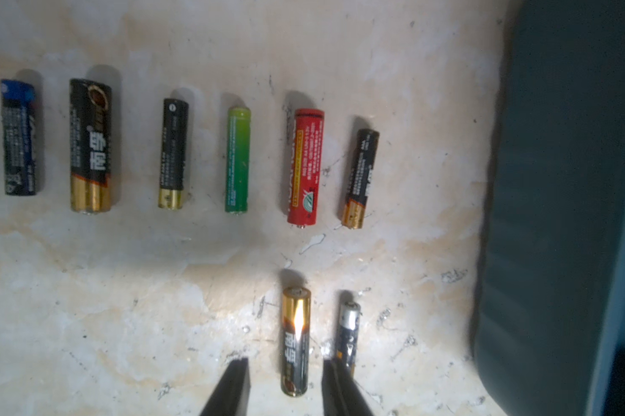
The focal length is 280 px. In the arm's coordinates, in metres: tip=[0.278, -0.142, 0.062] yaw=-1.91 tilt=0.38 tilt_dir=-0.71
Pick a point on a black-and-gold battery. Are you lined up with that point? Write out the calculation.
Black-and-gold battery: pixel (295, 348)
Spot straight below the gripper: (281, 315)
Error right in the image ≈ 0.006 m
Error up in the image ≈ -0.015 m
Image right, in the arm's axes = (cos(yaw), sin(yaw)) = (cos(-1.91), sin(-1.91)) = (-0.333, -0.943)
Image up, in the arm's axes = (-sin(yaw), cos(yaw)) = (0.943, -0.333)
Move = error right × image right + error up × image up = 0.006 × (-0.333, -0.943) + (-0.015) × (0.943, -0.333) = (-0.016, -0.001) m
Goal = tip + move = (0.278, -0.142) + (-0.016, -0.001) = (0.262, -0.143) m
Length of the move = √((-0.016)² + (-0.001)²) = 0.016 m
Lined up (within 0.02 m)? 0.016 < 0.02, so yes
